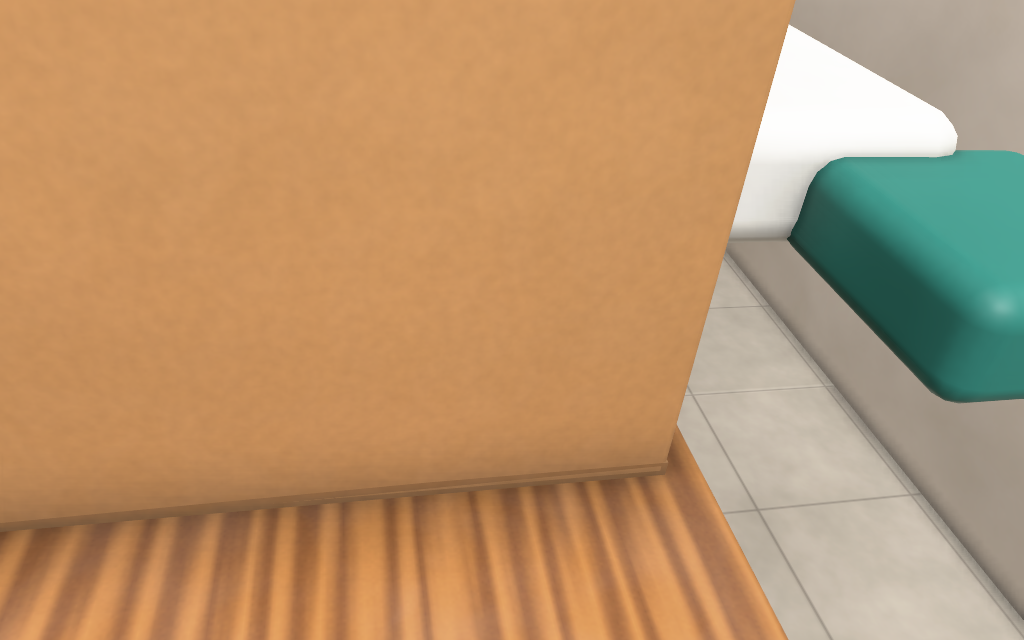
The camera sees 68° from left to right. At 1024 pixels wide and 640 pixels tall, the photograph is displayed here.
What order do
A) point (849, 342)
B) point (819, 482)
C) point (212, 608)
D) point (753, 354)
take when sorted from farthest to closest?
1. point (753, 354)
2. point (849, 342)
3. point (819, 482)
4. point (212, 608)

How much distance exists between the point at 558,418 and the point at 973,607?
1.171 m

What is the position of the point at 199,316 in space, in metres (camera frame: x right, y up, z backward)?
(-0.107, 0.001, -0.260)

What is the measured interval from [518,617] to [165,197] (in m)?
0.193

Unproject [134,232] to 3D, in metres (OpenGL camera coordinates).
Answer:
(-0.118, 0.027, -0.238)

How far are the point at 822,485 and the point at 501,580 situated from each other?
1.215 metres

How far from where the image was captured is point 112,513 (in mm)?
305

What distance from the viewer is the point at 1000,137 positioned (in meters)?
1.168

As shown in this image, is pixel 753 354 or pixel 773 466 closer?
pixel 773 466

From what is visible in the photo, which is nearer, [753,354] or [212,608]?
[212,608]

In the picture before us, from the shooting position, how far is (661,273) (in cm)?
28.6

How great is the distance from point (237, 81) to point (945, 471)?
140.3 cm

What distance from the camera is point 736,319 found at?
1.779m

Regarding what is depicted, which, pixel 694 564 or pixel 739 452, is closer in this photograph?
pixel 694 564

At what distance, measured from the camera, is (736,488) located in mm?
1338

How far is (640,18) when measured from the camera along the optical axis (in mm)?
229

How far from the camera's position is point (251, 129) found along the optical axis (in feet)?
0.742

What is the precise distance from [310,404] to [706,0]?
197mm

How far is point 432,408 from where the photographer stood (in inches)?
11.96

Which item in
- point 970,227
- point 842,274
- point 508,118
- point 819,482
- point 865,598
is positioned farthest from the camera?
point 819,482

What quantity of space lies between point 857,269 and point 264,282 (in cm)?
35.7

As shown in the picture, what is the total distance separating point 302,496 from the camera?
1.046ft

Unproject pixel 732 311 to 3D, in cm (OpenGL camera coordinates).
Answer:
(52.3, 2.0, -180.5)
